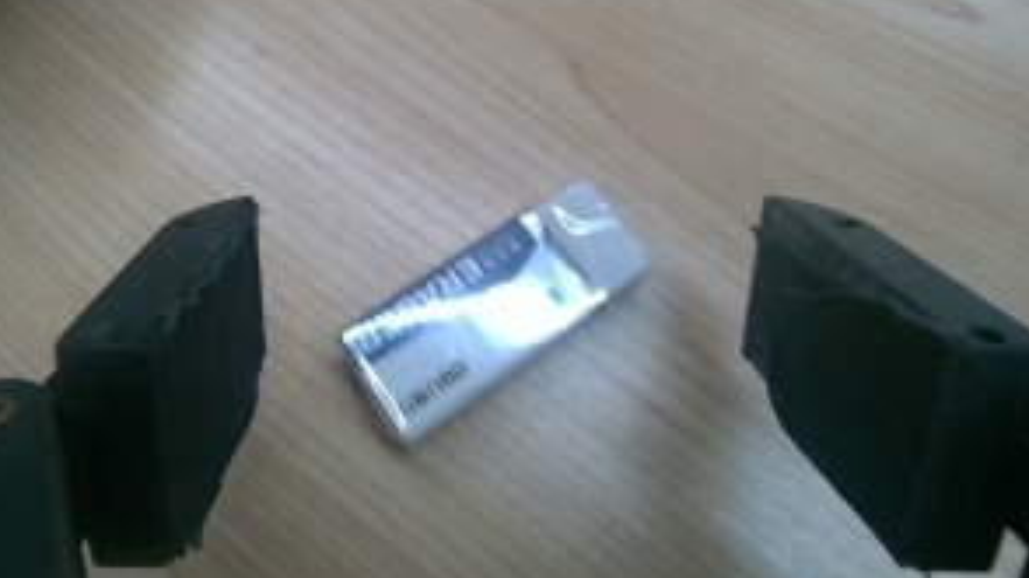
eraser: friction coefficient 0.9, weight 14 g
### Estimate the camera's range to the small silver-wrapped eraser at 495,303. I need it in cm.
10.6 cm

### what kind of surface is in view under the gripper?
it's a light brown surface with a wood grain.

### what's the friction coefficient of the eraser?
it's 0.9

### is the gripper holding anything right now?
no, its jaws are open and not touching anything.

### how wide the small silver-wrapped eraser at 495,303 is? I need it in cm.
1.8 cm

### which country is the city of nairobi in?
nairobi is in kenya.

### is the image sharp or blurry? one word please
blurry

